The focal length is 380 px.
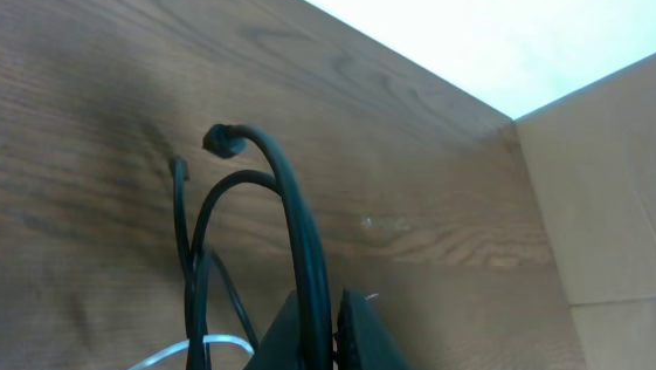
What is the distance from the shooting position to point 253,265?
33.4cm

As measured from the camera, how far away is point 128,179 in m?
0.29

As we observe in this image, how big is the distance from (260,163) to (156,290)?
0.15m

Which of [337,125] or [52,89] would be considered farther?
[337,125]

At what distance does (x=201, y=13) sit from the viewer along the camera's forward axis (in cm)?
39.1

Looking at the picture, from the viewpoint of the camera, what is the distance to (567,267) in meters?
0.77

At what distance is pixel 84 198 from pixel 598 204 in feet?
2.80

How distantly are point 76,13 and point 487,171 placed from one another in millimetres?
658

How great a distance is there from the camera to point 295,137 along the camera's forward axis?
41.9cm

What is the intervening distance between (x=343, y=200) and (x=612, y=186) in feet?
2.00

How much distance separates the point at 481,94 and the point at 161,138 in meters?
0.68

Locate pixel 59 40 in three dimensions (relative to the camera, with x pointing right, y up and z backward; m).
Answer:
(-0.210, 0.113, -0.289)

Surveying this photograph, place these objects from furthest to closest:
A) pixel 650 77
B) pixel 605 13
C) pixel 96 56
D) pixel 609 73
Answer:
pixel 609 73 → pixel 650 77 → pixel 605 13 → pixel 96 56

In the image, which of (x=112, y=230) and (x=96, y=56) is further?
(x=96, y=56)

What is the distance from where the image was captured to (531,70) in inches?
28.92

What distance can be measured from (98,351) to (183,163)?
0.15m

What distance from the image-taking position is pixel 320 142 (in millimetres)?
443

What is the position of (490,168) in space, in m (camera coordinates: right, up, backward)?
(0.312, 0.033, -0.727)

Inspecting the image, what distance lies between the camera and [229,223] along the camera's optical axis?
333mm

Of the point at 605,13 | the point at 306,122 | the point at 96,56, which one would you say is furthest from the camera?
the point at 605,13

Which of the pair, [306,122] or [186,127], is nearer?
[186,127]

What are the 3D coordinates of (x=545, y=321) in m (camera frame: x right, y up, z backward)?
(0.380, -0.238, -0.664)

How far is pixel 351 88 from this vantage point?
51.9 cm
